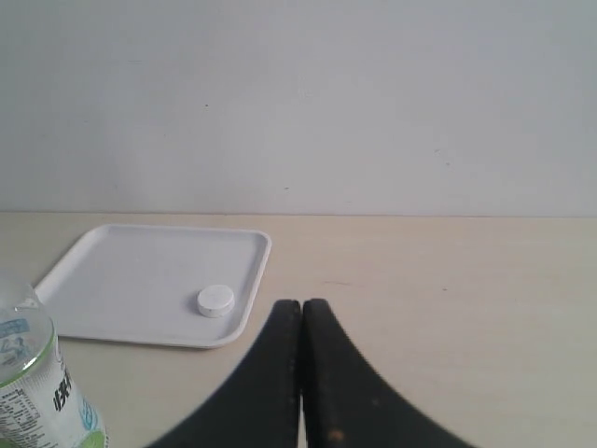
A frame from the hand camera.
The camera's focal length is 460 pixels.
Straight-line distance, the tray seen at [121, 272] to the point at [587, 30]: 0.59 m.
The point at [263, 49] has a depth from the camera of 0.54 m.
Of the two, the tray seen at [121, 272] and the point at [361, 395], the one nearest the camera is the point at [361, 395].
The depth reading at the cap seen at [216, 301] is 0.50 m.
